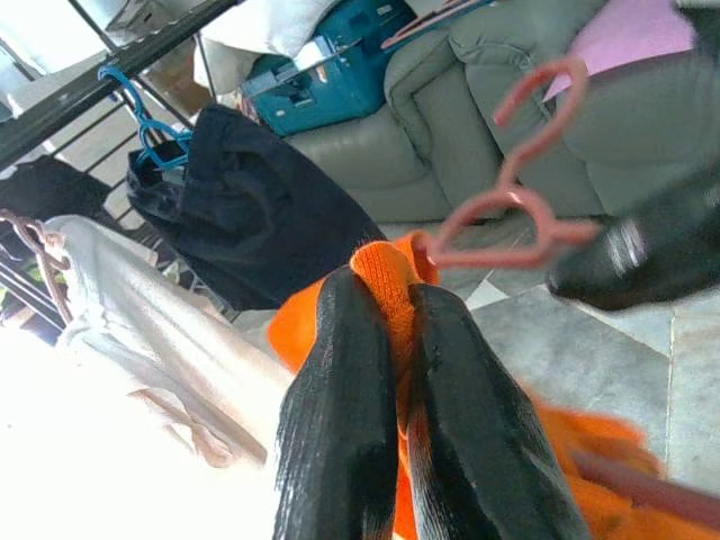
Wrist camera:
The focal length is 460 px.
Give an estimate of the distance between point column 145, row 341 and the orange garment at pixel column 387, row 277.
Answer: Roughly 53.1 cm in a straight line.
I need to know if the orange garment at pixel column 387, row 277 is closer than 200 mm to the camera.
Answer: Yes
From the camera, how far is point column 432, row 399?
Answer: 6.3 cm or so.
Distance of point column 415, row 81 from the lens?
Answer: Its depth is about 106.5 cm.
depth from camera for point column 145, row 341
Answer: Depth: 53.7 cm.
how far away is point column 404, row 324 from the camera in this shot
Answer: Somewhere near 7.9 cm.
